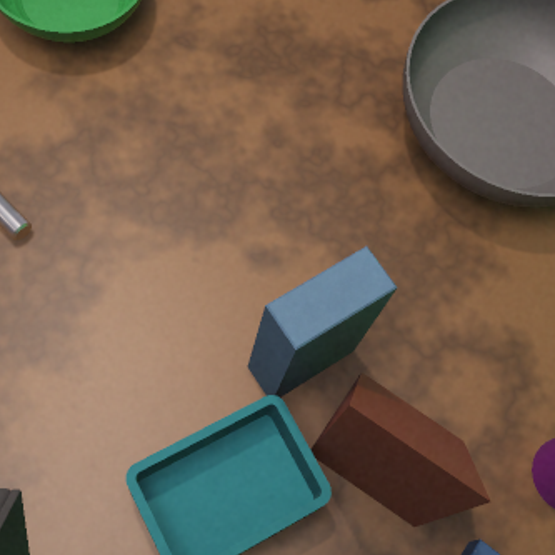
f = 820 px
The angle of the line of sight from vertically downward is 23°.
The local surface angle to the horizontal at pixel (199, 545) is 0°.
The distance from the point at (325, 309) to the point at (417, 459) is 6.5 cm.
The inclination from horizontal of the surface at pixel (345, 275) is 0°.
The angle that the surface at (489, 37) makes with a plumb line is 50°.
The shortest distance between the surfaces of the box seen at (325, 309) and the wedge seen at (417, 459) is 1.0 cm.
